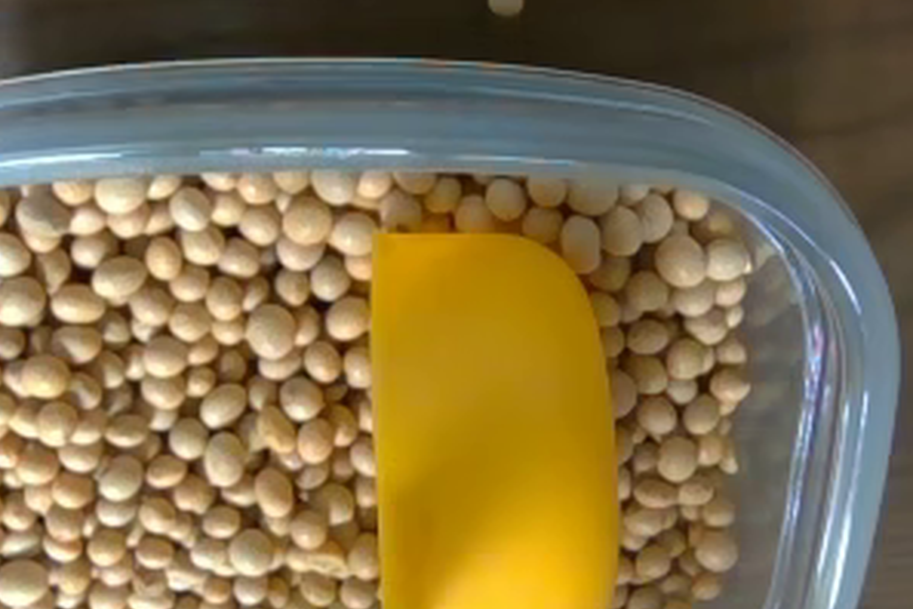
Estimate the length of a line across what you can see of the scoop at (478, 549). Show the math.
Real size ≈ 3.1 cm
Opposite edges: (383, 554), (616, 544)
Size in pixels = √((616 − 383)² + (554 − 544)²) = 233 px
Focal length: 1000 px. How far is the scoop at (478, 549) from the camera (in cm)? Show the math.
Depth = focal length × real size ÷ size in pixels = 1000 × 3.1 ÷ 233 = 13.3 cm
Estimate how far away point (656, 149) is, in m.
0.122
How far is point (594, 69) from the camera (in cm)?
18.7
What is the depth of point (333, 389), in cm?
15.9
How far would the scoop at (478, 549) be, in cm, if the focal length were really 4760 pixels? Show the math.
Depth = focal length × real size ÷ size in pixels = 4760 × 3.1 ÷ 233 = 63.3 cm
